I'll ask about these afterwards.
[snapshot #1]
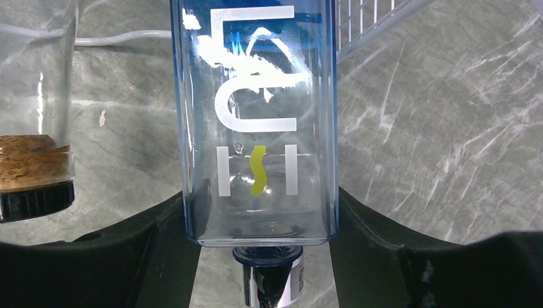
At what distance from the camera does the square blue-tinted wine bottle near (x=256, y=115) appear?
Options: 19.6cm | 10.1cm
10.1cm
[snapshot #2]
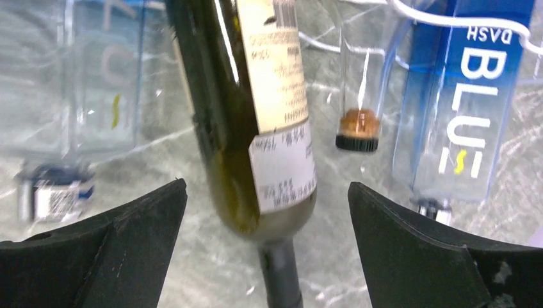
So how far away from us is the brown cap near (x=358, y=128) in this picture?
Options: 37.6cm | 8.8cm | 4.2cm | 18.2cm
18.2cm
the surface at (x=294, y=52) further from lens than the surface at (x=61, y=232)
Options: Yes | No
Yes
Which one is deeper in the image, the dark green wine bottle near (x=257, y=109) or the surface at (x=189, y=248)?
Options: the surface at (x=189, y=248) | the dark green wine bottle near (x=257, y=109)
the surface at (x=189, y=248)
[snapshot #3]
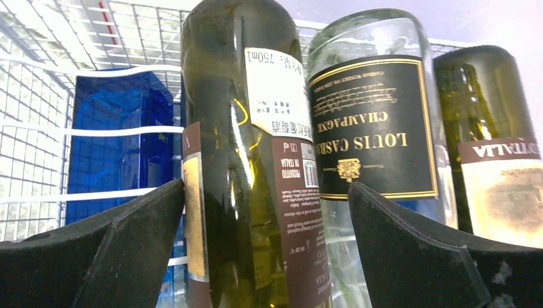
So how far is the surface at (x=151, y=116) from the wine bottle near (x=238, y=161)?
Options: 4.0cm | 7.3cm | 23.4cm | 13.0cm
13.0cm
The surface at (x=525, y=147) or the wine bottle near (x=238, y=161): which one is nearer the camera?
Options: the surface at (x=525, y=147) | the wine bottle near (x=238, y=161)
the wine bottle near (x=238, y=161)
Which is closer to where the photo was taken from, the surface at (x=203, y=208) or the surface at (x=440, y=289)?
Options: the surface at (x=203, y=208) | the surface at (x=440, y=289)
the surface at (x=440, y=289)
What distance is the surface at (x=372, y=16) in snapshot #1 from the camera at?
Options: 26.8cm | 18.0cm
18.0cm
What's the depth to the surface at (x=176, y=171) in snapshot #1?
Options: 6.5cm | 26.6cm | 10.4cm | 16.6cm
16.6cm
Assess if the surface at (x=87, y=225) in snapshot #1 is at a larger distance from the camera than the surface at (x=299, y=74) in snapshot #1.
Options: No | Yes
Yes
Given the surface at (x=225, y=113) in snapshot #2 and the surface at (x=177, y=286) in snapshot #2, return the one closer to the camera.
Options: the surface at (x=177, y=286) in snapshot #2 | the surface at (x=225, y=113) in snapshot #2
the surface at (x=225, y=113) in snapshot #2
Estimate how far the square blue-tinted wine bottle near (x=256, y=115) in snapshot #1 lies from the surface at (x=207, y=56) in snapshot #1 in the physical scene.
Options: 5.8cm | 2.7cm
2.7cm
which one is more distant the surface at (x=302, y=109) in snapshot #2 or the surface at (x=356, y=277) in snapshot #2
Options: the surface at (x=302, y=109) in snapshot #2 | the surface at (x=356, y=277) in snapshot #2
the surface at (x=356, y=277) in snapshot #2
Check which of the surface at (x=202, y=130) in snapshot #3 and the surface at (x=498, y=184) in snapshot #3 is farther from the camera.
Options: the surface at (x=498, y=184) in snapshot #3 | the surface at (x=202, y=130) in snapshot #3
the surface at (x=498, y=184) in snapshot #3
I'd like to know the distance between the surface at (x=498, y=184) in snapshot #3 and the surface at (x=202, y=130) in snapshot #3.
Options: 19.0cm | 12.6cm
19.0cm
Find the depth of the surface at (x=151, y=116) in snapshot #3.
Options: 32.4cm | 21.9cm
21.9cm
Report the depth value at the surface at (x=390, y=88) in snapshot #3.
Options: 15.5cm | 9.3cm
15.5cm
